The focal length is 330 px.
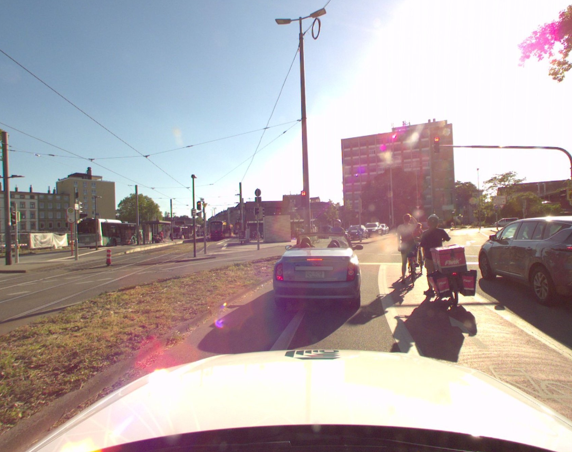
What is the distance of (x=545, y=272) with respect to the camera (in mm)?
5746

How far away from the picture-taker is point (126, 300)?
6849mm

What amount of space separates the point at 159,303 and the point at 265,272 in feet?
13.9

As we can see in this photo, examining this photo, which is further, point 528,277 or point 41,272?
point 41,272

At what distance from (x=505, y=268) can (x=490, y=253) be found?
920 mm

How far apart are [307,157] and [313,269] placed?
11519mm

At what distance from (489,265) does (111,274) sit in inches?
519

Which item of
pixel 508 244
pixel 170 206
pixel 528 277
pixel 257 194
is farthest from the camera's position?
pixel 170 206

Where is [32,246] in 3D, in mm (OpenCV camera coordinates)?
(-25872, 2025, 35671)

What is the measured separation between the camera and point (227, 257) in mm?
19716

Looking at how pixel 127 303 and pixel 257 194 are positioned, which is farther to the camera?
pixel 257 194

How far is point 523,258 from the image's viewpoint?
660 cm

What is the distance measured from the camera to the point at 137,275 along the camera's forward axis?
12.8 meters

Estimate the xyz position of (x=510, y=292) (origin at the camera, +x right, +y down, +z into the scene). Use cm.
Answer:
(498, 145, 696)

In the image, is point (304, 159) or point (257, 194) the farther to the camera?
point (257, 194)

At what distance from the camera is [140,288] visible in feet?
26.9

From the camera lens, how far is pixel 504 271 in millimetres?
7486

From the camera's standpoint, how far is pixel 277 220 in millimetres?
34966

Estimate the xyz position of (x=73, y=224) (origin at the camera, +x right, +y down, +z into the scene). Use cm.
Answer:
(-1318, -9, 2159)

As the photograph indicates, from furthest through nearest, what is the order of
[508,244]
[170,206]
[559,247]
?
[170,206] > [508,244] > [559,247]

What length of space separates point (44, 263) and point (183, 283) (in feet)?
54.6

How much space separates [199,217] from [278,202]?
178ft

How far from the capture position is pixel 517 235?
7.14 meters
